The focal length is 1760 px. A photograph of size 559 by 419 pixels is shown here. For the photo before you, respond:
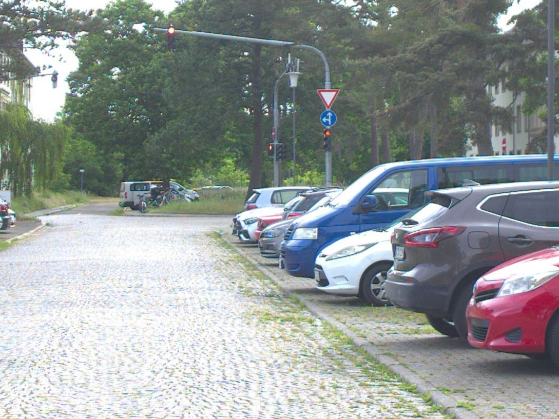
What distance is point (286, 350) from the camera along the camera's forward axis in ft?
54.0

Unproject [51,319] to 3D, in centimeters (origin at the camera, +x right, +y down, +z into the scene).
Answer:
(-254, 121, 1950)

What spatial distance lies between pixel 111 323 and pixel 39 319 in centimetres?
108

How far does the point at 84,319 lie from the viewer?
19309 millimetres

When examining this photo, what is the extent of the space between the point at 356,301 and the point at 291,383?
10.4 m

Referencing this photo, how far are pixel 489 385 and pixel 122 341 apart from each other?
428 centimetres

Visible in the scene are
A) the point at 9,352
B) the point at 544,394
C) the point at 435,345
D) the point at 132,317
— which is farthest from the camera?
the point at 132,317

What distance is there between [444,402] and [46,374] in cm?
324

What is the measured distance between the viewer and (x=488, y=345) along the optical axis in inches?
583

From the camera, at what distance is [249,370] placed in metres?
14.4

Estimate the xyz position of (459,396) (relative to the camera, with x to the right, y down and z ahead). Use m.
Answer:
(1.32, 1.36, 13.00)

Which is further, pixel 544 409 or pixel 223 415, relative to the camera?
pixel 544 409

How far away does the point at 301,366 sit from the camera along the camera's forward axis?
1487cm

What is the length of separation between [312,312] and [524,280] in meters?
7.94

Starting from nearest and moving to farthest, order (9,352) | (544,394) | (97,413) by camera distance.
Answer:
(97,413) < (544,394) < (9,352)

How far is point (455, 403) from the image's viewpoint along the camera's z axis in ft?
41.6

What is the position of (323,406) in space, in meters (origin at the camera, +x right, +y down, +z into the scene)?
(0.31, 1.36, 12.27)

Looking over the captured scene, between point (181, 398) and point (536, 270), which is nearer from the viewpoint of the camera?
point (181, 398)

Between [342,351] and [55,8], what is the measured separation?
166 ft

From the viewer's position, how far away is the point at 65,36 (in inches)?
2649

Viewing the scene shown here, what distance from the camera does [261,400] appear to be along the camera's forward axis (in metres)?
12.4

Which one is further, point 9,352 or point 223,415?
point 9,352

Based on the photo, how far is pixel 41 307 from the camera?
21539mm
